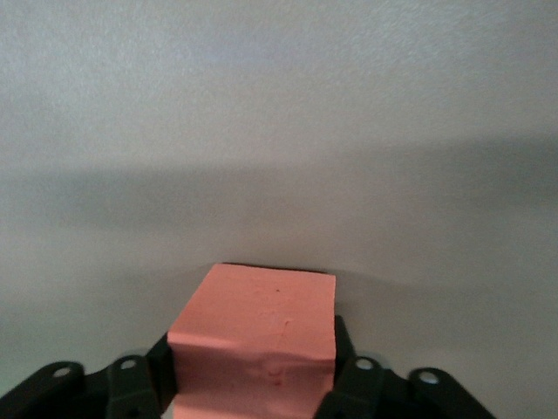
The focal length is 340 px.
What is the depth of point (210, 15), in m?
0.143
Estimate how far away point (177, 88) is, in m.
0.153
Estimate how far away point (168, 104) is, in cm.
15.5
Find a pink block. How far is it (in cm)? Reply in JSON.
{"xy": [253, 336], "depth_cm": 11.9}
